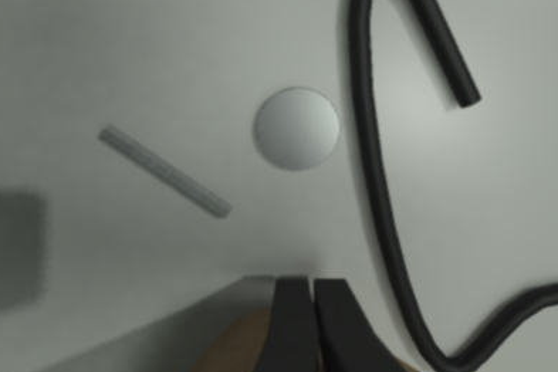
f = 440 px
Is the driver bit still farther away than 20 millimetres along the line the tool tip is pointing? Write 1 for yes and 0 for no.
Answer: 0
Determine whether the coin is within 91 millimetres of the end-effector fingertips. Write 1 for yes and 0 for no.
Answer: 1
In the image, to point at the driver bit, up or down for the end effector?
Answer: up
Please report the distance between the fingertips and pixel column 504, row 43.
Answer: 79 millimetres
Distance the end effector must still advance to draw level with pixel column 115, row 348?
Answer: 14 millimetres
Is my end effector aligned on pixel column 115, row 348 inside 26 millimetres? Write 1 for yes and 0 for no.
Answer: 0
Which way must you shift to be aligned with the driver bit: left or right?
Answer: left
